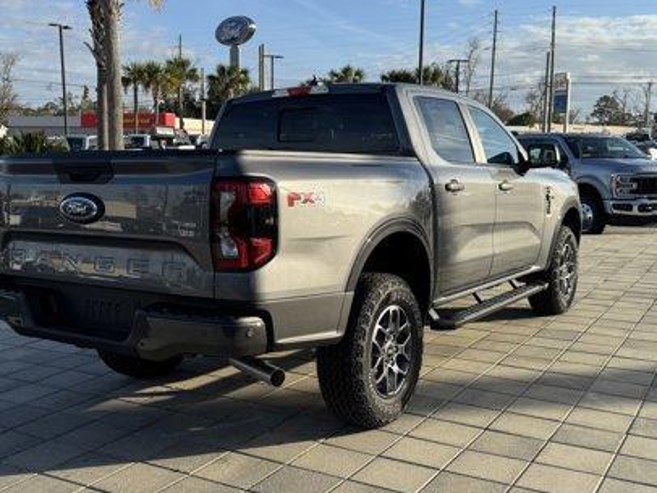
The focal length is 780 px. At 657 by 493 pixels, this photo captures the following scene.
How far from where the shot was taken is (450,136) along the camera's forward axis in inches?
209

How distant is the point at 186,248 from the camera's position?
3.42 metres

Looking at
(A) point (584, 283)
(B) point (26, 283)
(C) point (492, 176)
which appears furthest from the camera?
(A) point (584, 283)

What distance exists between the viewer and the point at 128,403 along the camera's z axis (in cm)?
481

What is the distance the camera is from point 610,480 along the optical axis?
12.3ft

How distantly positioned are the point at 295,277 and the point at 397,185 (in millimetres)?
1032

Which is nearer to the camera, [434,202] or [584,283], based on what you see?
[434,202]

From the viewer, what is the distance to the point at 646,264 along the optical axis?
35.1 ft

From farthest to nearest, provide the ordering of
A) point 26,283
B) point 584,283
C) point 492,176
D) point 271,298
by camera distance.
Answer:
point 584,283 > point 492,176 > point 26,283 > point 271,298

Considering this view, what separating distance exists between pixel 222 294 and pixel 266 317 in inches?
8.6

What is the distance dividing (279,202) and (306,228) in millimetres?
233

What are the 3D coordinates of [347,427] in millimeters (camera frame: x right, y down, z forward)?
(101, 1002, 4336)

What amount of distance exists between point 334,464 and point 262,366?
2.14ft

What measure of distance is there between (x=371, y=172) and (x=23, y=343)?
3.62 meters

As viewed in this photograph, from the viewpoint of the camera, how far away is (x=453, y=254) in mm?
4986

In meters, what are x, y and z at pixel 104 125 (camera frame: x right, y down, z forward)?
(-4.40, -2.38, 15.13)

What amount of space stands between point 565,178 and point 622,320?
1.38 meters

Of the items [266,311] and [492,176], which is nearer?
[266,311]

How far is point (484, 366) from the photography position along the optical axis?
18.5 ft

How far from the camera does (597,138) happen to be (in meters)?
15.2

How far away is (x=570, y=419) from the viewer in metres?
4.55

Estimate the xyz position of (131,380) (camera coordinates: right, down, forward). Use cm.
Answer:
(-134, 92, 526)
